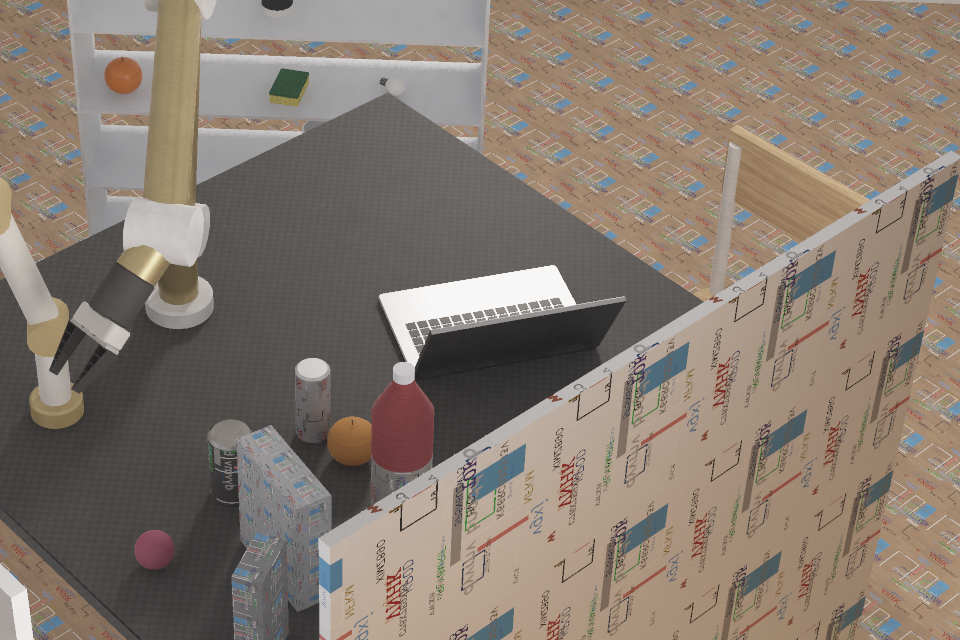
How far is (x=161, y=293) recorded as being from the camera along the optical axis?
3612 millimetres

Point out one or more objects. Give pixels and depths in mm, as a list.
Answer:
- box (261,591): 2959 mm

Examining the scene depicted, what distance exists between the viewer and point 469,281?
3722 mm

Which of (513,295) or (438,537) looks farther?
(513,295)

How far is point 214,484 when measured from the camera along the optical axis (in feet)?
10.815

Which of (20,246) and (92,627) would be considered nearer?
(20,246)

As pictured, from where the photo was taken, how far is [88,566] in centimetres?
321.5

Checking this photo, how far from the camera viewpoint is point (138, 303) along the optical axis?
10.219 ft

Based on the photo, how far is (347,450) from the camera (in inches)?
131.85

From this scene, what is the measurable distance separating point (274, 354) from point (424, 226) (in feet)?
1.361

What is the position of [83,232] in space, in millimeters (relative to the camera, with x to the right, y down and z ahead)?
(-931, -205, 5282)

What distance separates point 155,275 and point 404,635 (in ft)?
2.213

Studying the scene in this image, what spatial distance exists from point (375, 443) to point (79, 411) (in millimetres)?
542

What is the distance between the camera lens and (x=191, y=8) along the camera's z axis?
3317mm

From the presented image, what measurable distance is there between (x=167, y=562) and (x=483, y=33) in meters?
1.709

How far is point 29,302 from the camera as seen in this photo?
3.281 meters

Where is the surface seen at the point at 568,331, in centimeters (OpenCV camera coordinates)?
(13.8, 1.8, 350.9)

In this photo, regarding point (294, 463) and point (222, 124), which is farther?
point (222, 124)
